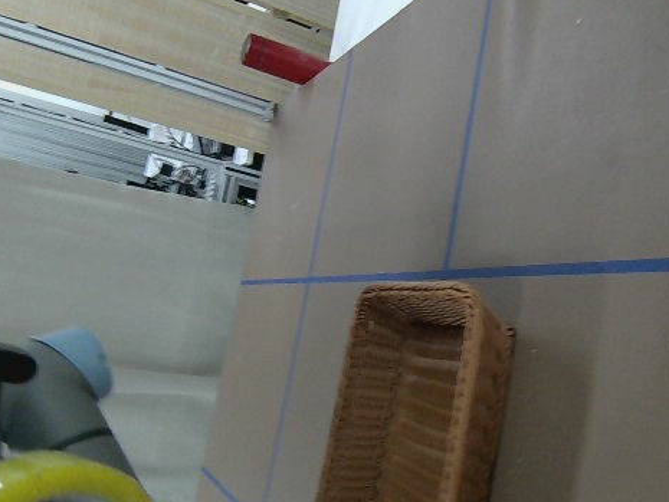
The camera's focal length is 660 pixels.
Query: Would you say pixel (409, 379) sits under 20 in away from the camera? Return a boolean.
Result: false
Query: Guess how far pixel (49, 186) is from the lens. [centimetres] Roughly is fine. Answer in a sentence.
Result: The camera sees pixel (49, 186) at a depth of 181 cm.
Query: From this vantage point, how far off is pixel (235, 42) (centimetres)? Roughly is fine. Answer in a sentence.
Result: The distance between the lens and pixel (235, 42) is 183 cm.
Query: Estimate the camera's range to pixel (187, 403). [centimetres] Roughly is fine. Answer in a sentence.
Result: The camera sees pixel (187, 403) at a depth of 186 cm.
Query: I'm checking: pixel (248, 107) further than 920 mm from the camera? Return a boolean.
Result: true
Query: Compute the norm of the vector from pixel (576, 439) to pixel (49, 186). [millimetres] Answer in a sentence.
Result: A string stretched from pixel (576, 439) to pixel (49, 186) would measure 1636 mm.
